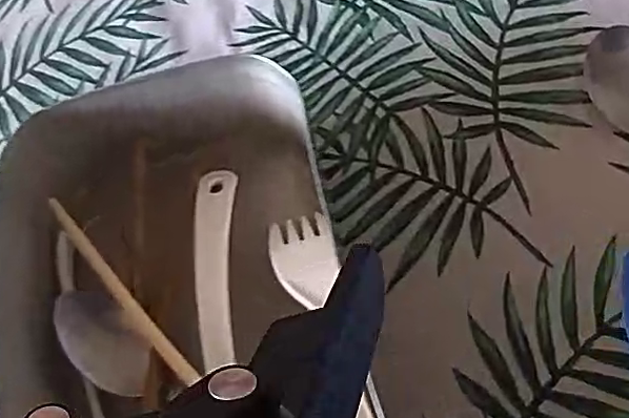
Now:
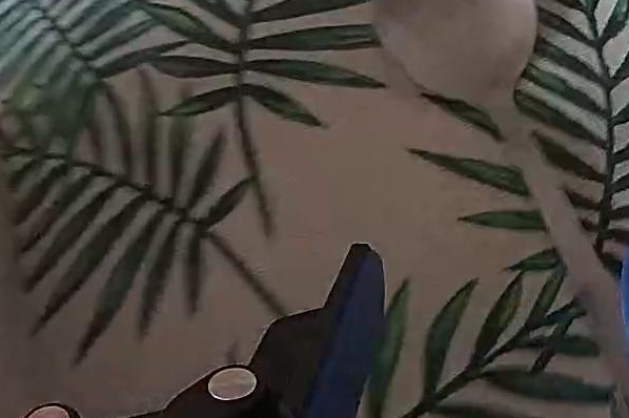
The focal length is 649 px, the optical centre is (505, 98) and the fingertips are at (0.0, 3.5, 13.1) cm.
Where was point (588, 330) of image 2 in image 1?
out of view
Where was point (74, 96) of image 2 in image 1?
[370, 122]
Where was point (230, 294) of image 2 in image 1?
[506, 246]
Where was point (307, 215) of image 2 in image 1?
[549, 200]
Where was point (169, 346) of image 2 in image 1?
[461, 279]
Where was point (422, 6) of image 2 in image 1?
[617, 81]
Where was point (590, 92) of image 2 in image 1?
out of view
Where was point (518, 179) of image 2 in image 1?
out of view
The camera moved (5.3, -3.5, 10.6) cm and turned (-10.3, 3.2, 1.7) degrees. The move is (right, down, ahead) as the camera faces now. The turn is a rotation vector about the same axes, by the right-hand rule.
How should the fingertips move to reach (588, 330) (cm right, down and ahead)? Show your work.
Match in image 1: out of view, so can't triangulate
Depth ≈ 14.5 cm
Right of the camera ≈ 2.0 cm
Down from the camera ≈ 5.5 cm
Offset = (right, down, depth) - fingertips = (2.0, 5.5, 14.5) - (0.0, 3.5, 13.1) = (2.0, 2.0, 1.4) cm
Would the fingertips close on that exact spot? no
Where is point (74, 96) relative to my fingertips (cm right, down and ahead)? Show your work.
Match in image 1: (370, 122)
Lens distortion: too large to triangulate
Depth ≈ 15.7 cm
Right of the camera ≈ -12.4 cm
Down from the camera ≈ -0.1 cm
Offset = (right, down, depth) - fingertips = (-12.4, -0.1, 15.7) - (0.0, 3.5, 13.1) = (-12.4, -3.6, 2.6) cm
Would the fingertips close on that exact spot? no
